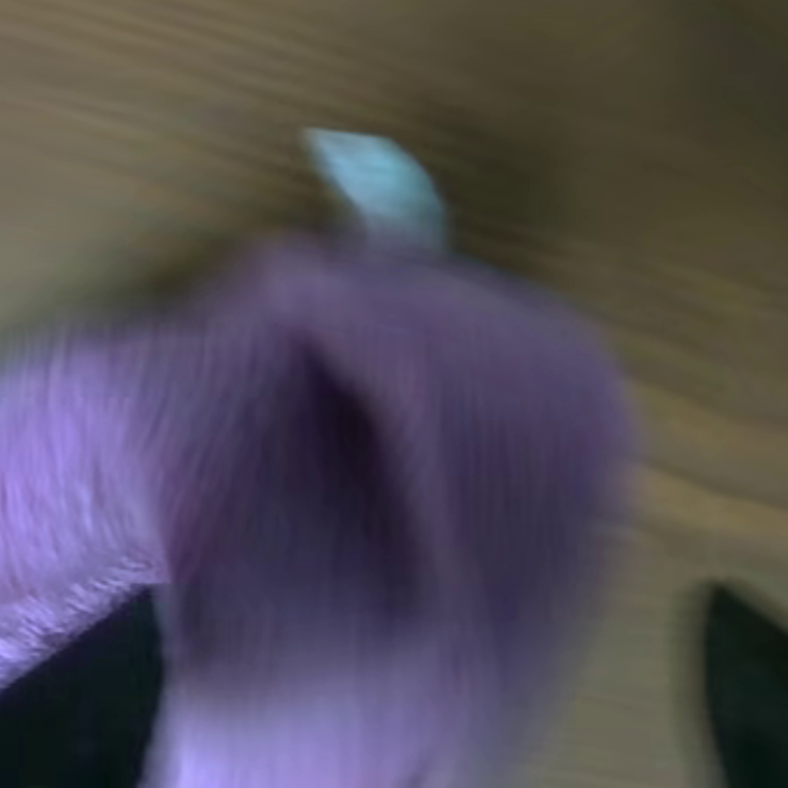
> Does the hand's line of travel pass the cloth at column 317, row 452 at a distance of 4 cm or less? Write 1 for yes and 0 for no.
0
> After going 8 cm forward, am I still short of the cloth at column 317, row 452? Write 1 for yes and 0 for no.
1
